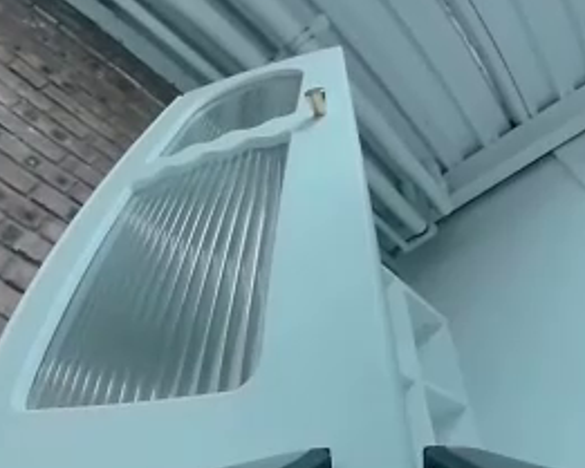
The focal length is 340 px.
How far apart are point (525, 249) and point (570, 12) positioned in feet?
3.987

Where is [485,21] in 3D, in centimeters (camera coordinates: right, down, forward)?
(82.1, -101.6, 128.4)

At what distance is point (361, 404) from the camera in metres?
0.110

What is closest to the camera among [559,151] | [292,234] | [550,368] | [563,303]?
[292,234]

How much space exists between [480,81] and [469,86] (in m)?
0.063

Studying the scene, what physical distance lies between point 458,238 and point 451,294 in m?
0.338

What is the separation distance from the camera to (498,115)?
5.162 feet

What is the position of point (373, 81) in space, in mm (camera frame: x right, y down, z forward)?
(359, -737, 1541)

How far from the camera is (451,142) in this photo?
1695 millimetres

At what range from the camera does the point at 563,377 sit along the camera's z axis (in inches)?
33.34

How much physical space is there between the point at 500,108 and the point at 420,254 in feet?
3.003

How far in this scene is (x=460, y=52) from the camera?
1404mm

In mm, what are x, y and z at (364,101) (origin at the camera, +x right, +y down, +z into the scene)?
(250, -496, 1212)

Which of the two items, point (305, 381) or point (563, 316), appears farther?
point (563, 316)

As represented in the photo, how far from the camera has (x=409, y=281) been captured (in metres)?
1.715

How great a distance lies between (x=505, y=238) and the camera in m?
1.387

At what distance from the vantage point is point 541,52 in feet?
4.323

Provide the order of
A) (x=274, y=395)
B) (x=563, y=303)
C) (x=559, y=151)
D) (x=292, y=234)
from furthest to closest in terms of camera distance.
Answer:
1. (x=559, y=151)
2. (x=563, y=303)
3. (x=292, y=234)
4. (x=274, y=395)

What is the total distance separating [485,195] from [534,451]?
130.3 cm

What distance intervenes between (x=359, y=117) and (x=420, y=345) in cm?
85.8

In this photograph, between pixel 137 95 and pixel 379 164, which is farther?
pixel 379 164

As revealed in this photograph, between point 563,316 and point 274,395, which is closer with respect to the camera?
point 274,395

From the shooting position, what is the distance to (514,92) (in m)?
1.464
